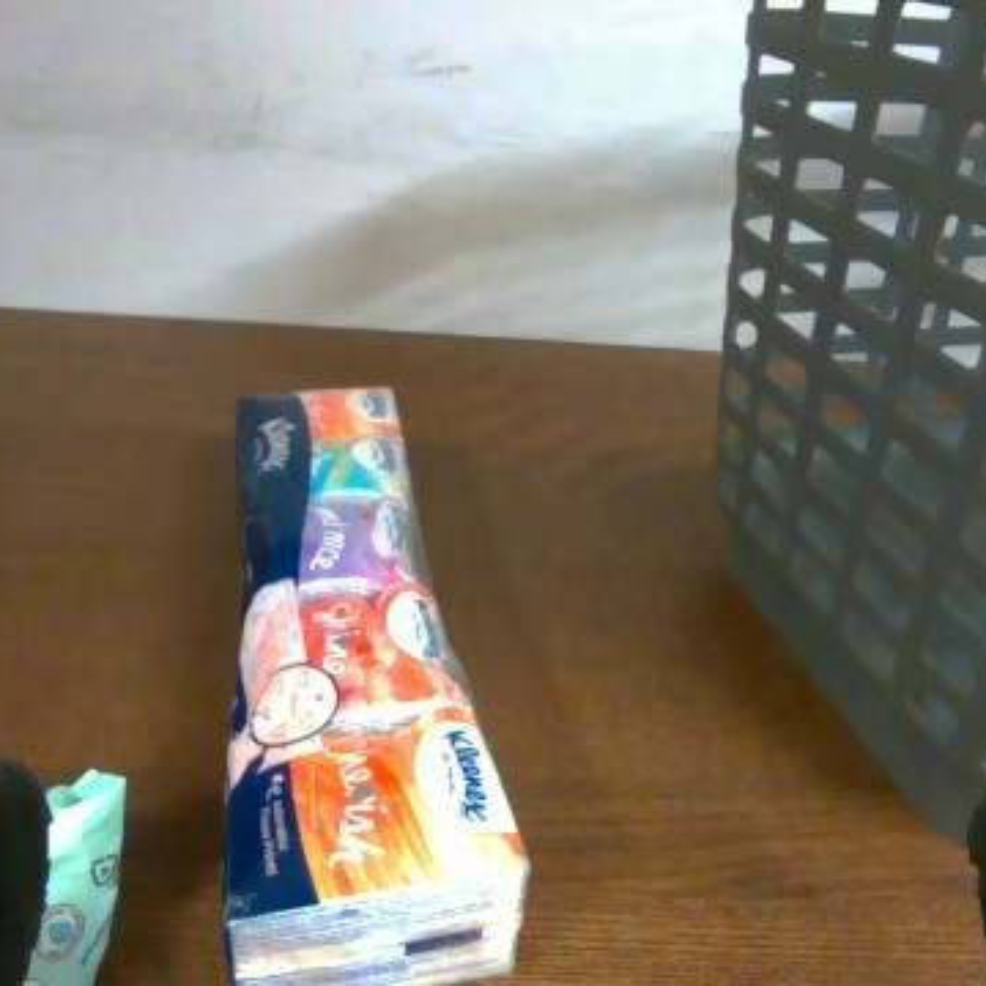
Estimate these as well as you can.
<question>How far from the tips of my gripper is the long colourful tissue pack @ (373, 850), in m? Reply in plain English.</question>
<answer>From the end effector fingertips to the long colourful tissue pack @ (373, 850) it is 0.144 m.</answer>
